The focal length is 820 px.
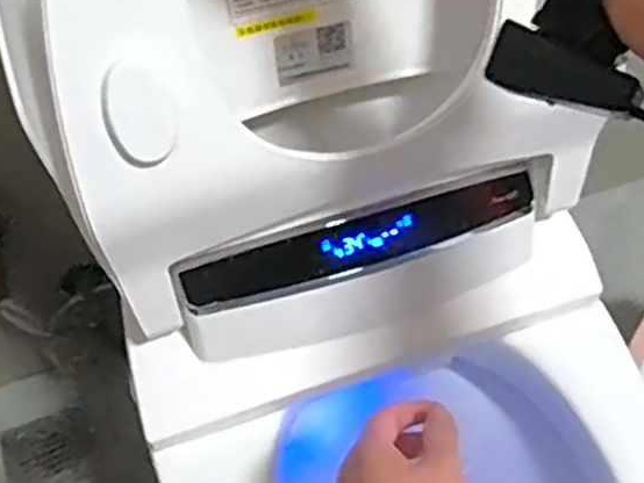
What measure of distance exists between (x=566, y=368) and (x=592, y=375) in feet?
0.07

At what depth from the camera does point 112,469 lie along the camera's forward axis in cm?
108.5

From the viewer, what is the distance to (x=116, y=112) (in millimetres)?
491

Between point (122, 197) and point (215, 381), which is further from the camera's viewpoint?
point (215, 381)

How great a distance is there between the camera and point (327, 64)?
619 mm

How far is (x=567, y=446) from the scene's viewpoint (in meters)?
0.74

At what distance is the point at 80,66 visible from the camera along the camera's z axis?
47.6 cm

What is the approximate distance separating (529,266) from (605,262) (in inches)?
19.28

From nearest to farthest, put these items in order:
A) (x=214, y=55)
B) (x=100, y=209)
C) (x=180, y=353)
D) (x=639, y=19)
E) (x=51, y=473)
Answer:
(x=639, y=19) → (x=100, y=209) → (x=214, y=55) → (x=180, y=353) → (x=51, y=473)

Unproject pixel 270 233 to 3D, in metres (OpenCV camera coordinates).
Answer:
(-0.039, -0.006, 0.619)

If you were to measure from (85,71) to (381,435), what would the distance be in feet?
0.91

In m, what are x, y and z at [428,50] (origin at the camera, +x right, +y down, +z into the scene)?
(0.082, -0.148, 0.639)

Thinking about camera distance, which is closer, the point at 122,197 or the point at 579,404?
the point at 122,197

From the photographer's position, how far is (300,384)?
0.69 m

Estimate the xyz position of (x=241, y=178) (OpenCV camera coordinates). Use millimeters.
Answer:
(-55, -43, 563)

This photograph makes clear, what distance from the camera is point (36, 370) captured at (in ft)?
3.70

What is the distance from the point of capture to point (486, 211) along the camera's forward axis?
665 mm

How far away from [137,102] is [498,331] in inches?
15.30

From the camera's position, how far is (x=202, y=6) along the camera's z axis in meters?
0.57

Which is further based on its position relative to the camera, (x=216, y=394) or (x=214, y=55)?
(x=216, y=394)

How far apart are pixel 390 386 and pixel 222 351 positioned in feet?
0.71

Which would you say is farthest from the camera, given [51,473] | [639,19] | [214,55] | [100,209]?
[51,473]

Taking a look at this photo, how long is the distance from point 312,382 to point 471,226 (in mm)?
185
